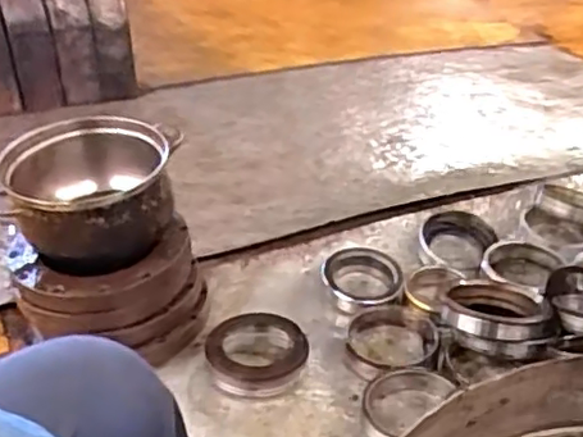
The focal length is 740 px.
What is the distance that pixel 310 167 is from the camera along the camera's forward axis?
1445mm

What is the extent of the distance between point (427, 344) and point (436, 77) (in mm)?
834

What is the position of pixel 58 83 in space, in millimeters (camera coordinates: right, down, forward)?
(-486, -281, 1700)

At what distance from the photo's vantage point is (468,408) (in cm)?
53.5

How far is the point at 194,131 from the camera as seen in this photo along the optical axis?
1579mm

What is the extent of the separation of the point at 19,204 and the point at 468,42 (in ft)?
4.299

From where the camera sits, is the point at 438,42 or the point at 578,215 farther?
the point at 438,42

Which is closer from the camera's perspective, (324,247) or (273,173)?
(324,247)

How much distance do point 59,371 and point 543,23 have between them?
6.560 ft

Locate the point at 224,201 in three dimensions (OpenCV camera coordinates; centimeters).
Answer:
(-11.6, -2.8, 138.2)

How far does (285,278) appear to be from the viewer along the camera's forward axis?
3.801 ft

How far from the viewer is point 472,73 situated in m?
1.736

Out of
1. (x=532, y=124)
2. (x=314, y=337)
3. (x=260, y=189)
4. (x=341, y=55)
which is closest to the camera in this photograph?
(x=314, y=337)

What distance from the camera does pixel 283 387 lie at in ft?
3.235

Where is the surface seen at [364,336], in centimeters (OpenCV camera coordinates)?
(11.0, 17.6, 109.0)

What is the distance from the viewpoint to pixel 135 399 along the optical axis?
47.5 centimetres

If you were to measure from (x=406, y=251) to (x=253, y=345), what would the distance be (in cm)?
33.6

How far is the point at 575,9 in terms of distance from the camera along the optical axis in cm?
216.9

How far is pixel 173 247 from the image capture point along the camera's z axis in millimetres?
1007

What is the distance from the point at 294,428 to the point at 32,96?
1035 mm

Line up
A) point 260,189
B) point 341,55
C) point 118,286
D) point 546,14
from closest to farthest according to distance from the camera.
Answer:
point 118,286 < point 260,189 < point 341,55 < point 546,14

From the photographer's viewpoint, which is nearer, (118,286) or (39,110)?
(118,286)

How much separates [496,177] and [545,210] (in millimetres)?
219
